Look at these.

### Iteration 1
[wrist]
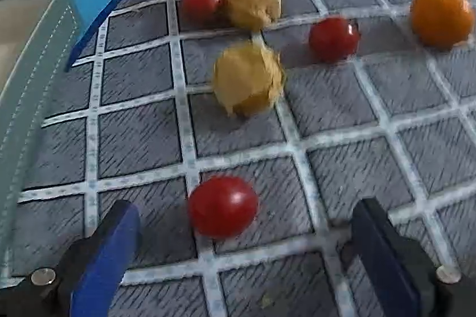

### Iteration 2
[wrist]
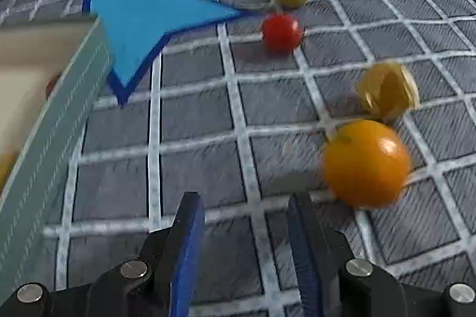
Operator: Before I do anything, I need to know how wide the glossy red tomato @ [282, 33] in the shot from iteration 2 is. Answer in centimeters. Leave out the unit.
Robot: 2.5
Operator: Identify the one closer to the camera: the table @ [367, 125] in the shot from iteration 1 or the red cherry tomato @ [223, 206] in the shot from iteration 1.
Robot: red cherry tomato
